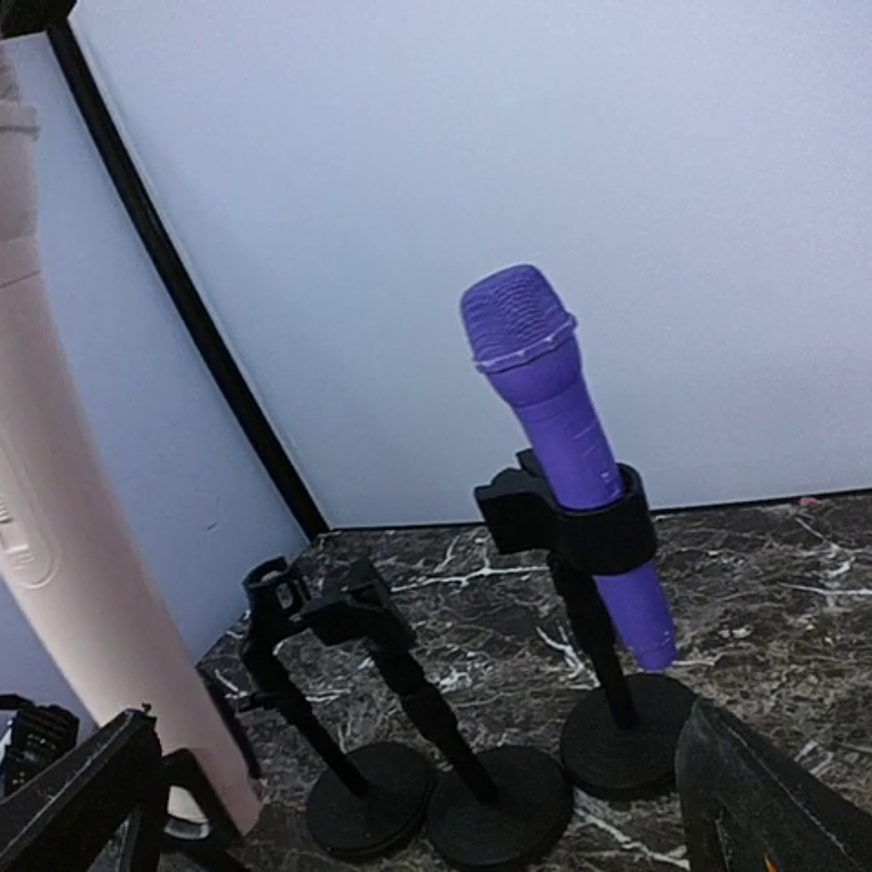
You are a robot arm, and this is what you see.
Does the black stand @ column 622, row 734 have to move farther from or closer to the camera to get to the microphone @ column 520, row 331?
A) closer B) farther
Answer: A
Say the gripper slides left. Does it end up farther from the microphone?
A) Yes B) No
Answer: A
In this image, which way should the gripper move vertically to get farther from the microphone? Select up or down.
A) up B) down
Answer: B
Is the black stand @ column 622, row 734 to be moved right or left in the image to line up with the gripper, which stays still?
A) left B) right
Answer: A
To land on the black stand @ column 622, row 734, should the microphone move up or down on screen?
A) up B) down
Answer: B
